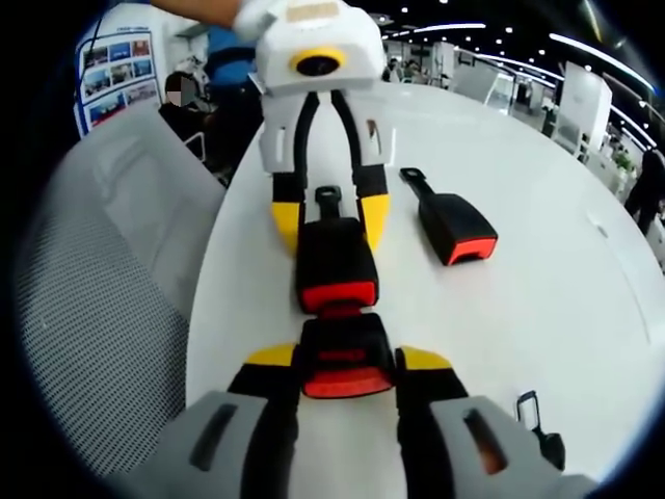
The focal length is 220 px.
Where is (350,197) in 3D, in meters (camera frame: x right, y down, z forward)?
(0.011, -0.061, 0.233)

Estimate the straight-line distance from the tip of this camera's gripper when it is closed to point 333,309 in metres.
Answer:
0.029

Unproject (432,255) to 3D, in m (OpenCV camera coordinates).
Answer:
(0.078, 0.002, 0.174)

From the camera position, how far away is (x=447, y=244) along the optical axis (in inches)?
6.06

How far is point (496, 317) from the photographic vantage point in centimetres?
13.1

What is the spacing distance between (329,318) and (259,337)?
0.057m

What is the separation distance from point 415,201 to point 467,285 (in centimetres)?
10.9

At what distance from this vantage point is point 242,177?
0.959ft

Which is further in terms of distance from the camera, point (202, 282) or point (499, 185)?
point (499, 185)

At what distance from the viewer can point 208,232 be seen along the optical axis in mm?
231

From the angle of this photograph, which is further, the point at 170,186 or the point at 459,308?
the point at 170,186

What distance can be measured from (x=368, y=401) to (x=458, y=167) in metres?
0.315

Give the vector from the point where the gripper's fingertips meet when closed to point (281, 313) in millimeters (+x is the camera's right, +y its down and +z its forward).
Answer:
(-47, -18, 24)

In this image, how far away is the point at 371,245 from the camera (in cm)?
16.9

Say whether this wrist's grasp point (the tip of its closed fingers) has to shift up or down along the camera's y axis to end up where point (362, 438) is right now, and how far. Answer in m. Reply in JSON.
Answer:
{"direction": "down", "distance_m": 0.044}

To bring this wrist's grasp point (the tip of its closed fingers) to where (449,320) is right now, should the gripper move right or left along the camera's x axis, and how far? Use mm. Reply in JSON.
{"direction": "right", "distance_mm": 72}

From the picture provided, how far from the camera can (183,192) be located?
20.8cm

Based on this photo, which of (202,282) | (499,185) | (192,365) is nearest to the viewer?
(192,365)

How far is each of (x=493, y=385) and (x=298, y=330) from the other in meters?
0.141

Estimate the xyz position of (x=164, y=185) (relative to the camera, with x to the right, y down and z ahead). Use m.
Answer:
(-0.202, -0.077, 0.182)

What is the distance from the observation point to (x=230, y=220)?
22.4 cm

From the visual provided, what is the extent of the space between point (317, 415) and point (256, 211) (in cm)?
20.8

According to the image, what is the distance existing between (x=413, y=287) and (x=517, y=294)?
0.325 feet

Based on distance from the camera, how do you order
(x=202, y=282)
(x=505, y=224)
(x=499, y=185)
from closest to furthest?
1. (x=202, y=282)
2. (x=505, y=224)
3. (x=499, y=185)

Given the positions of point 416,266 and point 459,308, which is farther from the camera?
point 416,266

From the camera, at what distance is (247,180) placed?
0.928 feet

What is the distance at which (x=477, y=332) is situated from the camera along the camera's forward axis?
0.126 meters
